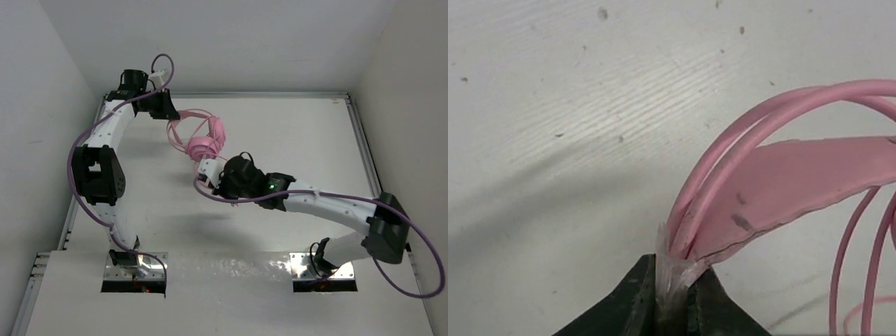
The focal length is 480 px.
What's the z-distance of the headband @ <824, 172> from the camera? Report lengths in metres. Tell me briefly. Estimated at 0.138 m.
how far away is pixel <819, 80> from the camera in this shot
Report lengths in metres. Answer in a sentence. Pixel <819, 80> sits about 0.399 m away.
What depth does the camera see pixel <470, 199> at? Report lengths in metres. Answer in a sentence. The camera is 0.289 m from pixel <470, 199>.
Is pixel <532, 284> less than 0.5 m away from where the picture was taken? Yes.
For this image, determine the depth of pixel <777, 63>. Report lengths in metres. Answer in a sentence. I'd estimate 0.381 m.
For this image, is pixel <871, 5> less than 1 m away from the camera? Yes.
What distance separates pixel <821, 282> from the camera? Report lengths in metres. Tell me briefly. Estimated at 0.397 m.
